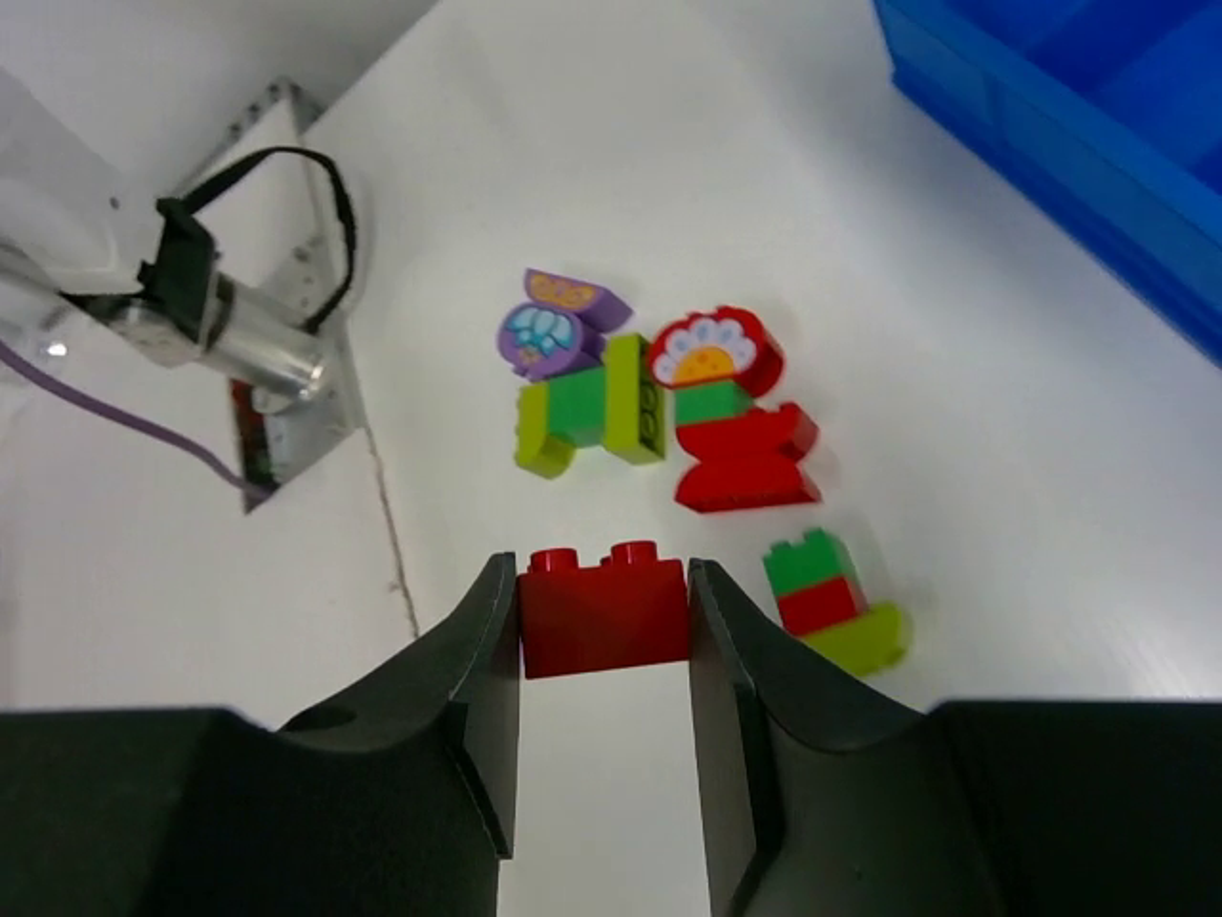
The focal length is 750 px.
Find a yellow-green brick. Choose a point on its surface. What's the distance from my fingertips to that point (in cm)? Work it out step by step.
Where the fingertips would meet: pixel (610, 577), depth ≈ 14.9 cm
Yellow-green brick: pixel (634, 434), depth ≈ 38.1 cm
Forward = object depth − fingertip depth = 38.1 − 14.9 = 23.2 cm
Right of the fingertips ≈ 0.8 cm
Down from the fingertips ≈ -3.8 cm
Straight-line distance = √(forward² + right² + down²) = √(23.2² + 0.8² + (-3.8)²) = 23.5 cm
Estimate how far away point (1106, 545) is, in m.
0.29
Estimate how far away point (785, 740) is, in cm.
6.5
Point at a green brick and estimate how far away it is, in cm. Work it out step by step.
Location: (718, 400)
Opposite edges: (677, 408), (747, 395)
Span in pixels = √((747 − 677)² + (408 − 395)²) = 71 px
Actual span ≈ 3.4 cm
Distance = focal length × actual span / span in pixels = 750 × 3.4 / 71 = 35.9 cm
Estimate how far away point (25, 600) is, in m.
0.71
